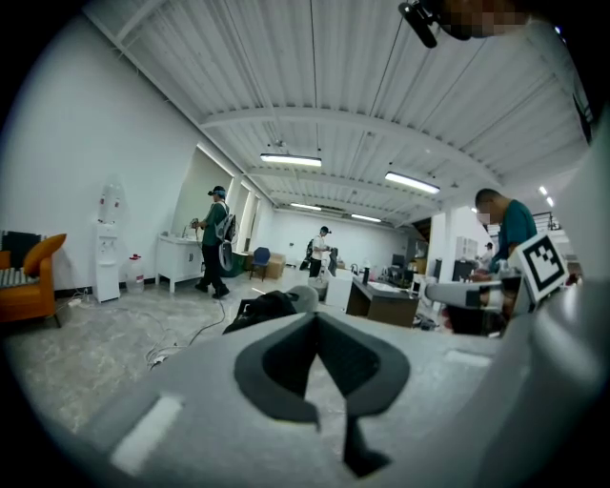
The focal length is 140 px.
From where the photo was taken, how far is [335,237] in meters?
4.748

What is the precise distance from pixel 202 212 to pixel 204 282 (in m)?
1.534

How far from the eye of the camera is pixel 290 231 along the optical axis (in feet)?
15.722

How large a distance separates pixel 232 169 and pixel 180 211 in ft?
5.656

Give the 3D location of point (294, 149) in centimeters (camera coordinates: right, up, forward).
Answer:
(-35.1, 179.7, 251.0)

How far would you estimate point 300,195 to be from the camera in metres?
4.685

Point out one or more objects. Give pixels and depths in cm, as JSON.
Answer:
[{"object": "bag", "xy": [263, 308], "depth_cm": 62.1}]

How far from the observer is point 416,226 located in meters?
4.515

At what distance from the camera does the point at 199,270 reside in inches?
82.47

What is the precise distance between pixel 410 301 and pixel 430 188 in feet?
7.943

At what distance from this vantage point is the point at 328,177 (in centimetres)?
333.1

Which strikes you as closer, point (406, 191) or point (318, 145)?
point (318, 145)

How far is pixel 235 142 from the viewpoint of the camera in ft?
7.800

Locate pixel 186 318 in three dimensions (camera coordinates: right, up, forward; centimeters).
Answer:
(-136.7, -84.4, 115.8)

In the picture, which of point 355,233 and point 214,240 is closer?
point 214,240

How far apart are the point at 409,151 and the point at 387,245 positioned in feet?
11.057

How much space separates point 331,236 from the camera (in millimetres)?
4764

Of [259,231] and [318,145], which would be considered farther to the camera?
[259,231]
